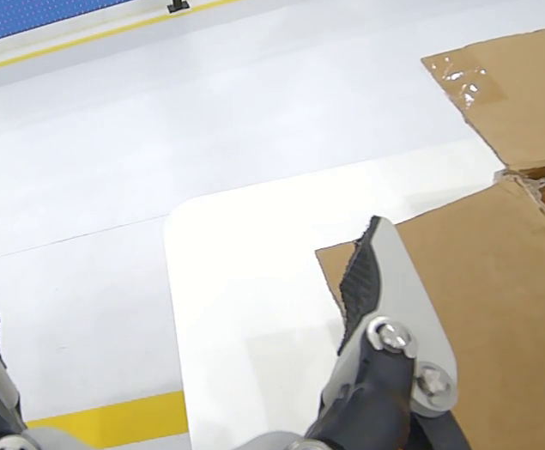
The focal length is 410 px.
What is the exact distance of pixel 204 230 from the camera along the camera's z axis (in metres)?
0.46

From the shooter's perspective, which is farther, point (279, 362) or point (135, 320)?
point (135, 320)

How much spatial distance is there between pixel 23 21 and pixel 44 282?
2.04 m

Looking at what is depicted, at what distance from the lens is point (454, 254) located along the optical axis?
0.25 meters

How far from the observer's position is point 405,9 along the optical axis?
2.38 metres

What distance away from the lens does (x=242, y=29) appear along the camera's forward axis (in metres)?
2.38

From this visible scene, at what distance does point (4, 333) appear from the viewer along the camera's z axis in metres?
1.15

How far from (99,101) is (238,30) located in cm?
93.9

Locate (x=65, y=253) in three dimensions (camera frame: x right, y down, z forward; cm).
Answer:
(-72.1, 11.0, 135.2)

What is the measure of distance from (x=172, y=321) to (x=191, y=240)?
33.18 inches

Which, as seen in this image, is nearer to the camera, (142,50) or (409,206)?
(409,206)

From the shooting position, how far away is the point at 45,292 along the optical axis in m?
1.25

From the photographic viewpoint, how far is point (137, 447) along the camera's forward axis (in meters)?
1.00

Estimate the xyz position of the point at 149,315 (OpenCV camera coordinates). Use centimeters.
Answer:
(-36.4, 27.9, 122.3)

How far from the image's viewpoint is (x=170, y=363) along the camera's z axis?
1.14m

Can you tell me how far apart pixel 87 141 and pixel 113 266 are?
74.8 cm

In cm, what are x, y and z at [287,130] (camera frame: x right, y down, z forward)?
(6.4, -39.2, 176.4)

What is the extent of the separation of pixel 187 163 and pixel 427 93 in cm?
105.0

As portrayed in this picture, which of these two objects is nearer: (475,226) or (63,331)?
(475,226)

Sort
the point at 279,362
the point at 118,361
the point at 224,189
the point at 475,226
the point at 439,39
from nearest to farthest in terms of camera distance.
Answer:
the point at 475,226, the point at 279,362, the point at 118,361, the point at 224,189, the point at 439,39

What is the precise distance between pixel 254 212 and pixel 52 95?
2.06 m

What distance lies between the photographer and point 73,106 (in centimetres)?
194.9

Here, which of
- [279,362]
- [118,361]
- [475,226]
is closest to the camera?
[475,226]
